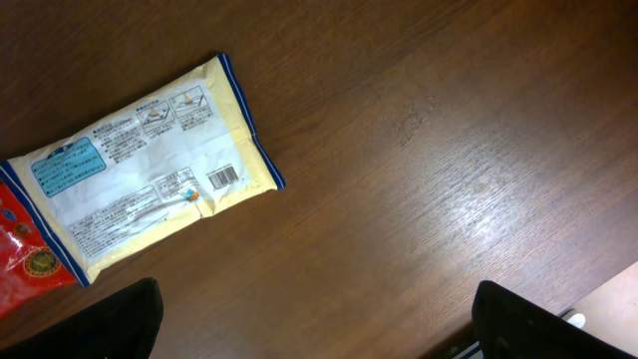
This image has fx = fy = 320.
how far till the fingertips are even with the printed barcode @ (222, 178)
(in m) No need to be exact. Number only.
0.21
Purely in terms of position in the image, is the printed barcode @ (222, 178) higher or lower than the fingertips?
higher
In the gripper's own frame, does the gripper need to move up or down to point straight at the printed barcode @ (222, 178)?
down
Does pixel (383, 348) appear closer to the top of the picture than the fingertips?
no
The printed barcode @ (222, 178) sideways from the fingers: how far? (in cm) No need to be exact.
left 9
